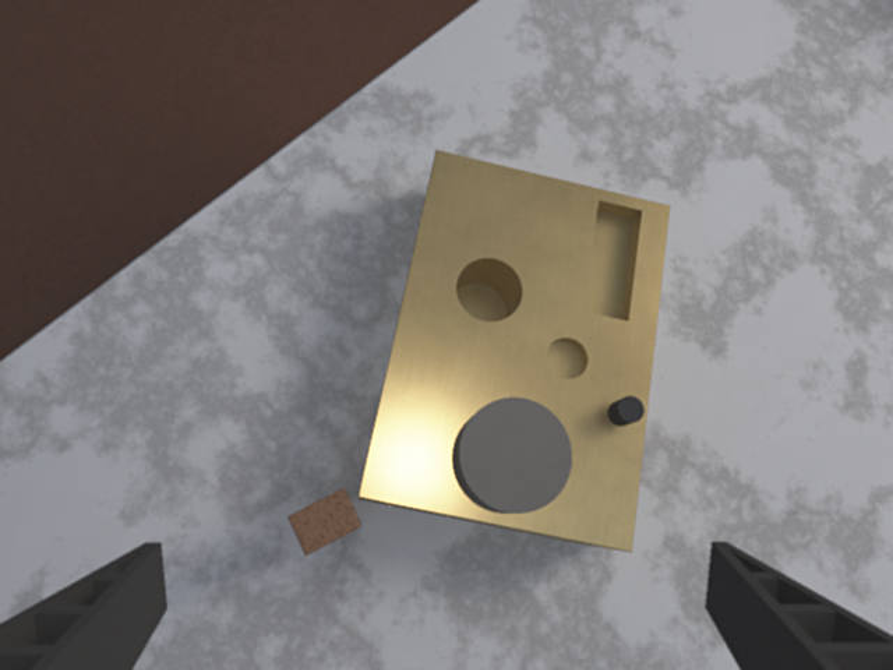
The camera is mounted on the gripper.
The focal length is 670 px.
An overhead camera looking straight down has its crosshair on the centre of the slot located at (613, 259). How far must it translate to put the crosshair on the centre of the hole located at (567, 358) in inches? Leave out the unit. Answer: 2.5
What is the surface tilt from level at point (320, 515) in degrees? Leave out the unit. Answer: 0
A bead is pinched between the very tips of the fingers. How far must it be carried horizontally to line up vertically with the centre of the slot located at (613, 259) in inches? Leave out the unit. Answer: 7.3
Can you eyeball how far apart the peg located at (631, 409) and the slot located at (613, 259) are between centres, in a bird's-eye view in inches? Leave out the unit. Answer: 3.3
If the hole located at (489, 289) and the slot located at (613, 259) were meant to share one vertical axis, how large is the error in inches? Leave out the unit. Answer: 2.8
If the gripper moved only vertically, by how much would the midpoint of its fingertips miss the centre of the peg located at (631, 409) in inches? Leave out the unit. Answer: 5.1
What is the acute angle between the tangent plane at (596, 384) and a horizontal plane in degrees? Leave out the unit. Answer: 0
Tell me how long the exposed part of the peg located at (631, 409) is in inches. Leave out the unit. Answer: 0.6
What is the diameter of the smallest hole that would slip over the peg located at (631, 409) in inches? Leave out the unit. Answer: 0.5
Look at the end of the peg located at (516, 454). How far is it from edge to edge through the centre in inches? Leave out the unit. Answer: 2.0
